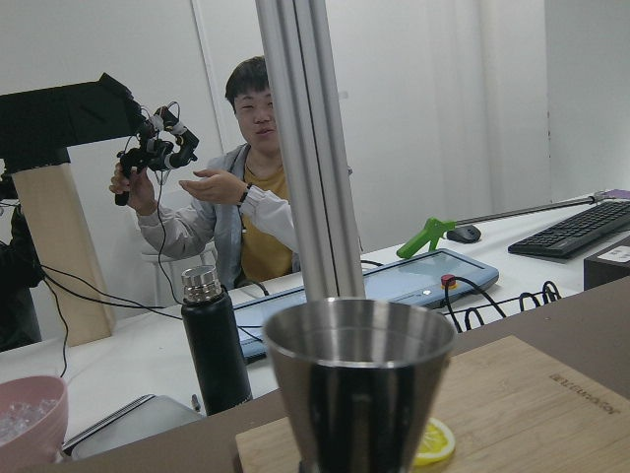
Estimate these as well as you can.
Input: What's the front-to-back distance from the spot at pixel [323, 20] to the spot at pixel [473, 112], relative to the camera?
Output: 1.98m.
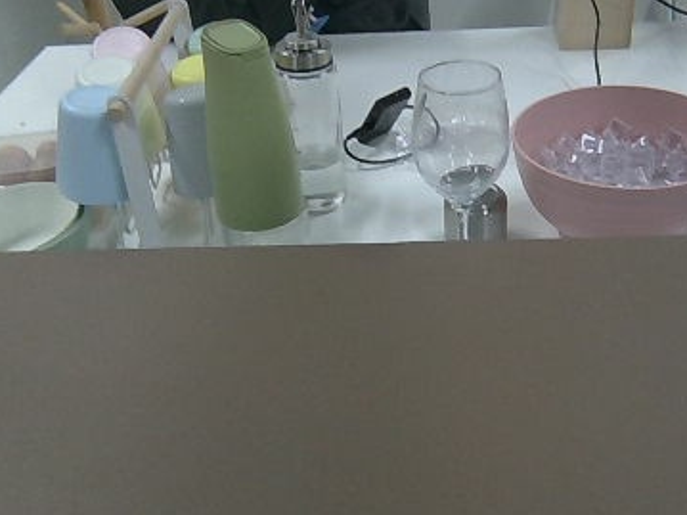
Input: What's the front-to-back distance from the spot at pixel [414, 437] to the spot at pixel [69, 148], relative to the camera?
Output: 0.26m.
